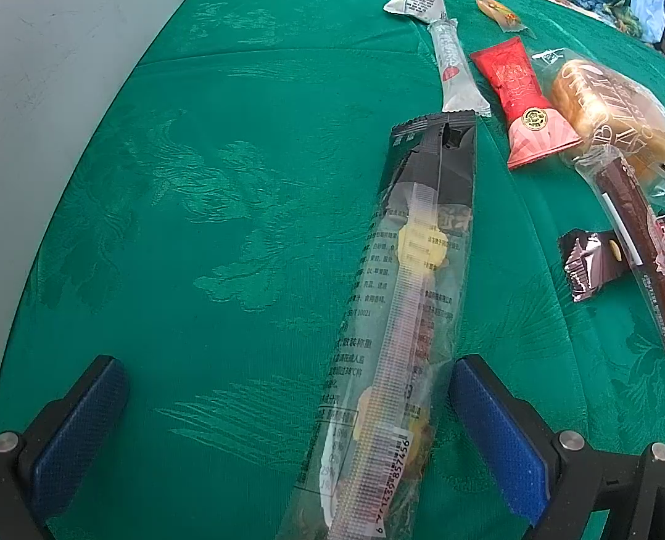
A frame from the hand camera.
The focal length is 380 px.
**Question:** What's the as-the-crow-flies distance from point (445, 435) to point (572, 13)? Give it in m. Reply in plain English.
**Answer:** Approximately 0.684 metres.

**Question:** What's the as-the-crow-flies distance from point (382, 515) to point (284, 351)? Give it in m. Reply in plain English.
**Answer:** Approximately 0.061 metres.

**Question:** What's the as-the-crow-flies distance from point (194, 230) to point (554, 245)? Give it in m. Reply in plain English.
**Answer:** Approximately 0.158 metres.

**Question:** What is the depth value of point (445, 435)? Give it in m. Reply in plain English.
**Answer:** Its depth is about 0.109 metres.

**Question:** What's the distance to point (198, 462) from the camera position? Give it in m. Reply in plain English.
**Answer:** Depth: 0.098 metres.

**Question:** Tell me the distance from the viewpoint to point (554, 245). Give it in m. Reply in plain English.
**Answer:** It's roughly 0.154 metres from the lens.

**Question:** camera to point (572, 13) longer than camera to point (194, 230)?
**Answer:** Yes

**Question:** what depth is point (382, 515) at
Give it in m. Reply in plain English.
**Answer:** That's 0.078 metres.

